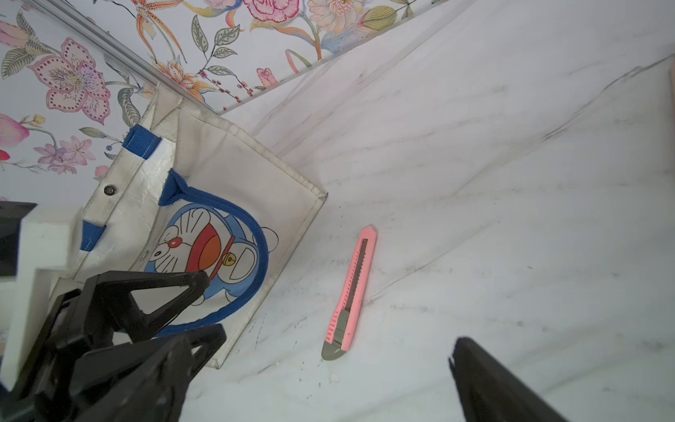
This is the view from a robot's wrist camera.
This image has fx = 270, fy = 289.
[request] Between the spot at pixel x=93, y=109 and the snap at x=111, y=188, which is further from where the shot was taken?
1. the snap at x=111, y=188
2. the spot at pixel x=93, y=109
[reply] 2.
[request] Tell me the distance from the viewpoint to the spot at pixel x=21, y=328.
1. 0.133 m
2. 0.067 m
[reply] 1.
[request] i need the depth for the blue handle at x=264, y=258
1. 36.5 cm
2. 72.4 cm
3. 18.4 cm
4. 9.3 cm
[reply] 1.
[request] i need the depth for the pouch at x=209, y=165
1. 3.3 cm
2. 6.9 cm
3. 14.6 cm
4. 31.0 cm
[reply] 4.
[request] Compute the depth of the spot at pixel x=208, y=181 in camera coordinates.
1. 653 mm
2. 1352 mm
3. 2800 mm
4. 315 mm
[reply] 4.
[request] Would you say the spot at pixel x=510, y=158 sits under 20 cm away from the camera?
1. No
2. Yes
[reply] 1.
